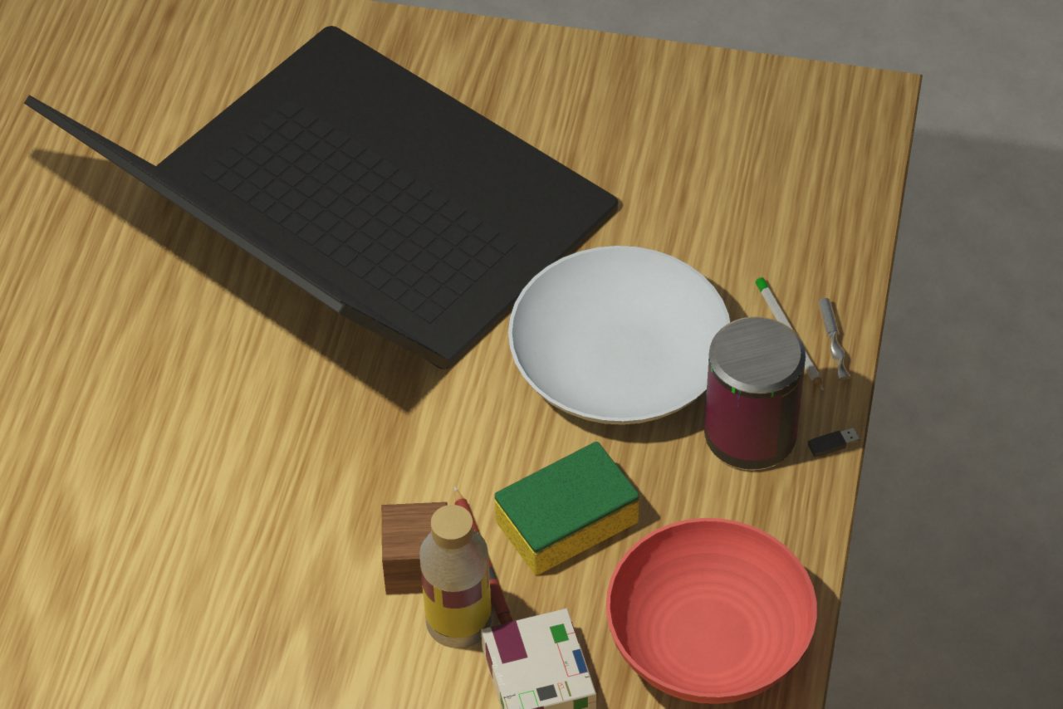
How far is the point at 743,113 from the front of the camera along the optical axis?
227.9 centimetres

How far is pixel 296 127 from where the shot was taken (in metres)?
2.260

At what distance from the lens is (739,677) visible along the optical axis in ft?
6.310

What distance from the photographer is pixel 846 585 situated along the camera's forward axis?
2891 mm

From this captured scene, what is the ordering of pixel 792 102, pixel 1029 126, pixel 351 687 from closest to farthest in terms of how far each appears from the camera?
pixel 351 687
pixel 792 102
pixel 1029 126

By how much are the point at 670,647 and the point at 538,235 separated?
0.413 meters

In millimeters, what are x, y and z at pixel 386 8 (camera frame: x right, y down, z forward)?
(-133, -317, 2366)

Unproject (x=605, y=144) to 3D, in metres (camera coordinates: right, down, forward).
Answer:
(0.065, -0.184, 2.260)

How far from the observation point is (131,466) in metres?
2.057

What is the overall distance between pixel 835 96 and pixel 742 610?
547mm

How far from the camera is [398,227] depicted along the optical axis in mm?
2188

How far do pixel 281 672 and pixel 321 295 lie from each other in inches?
11.22

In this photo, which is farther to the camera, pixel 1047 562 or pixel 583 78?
pixel 1047 562

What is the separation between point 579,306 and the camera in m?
2.135

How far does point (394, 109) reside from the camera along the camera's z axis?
227.3 centimetres

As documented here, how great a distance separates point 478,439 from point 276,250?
22.5 centimetres

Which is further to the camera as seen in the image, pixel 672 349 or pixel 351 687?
pixel 672 349
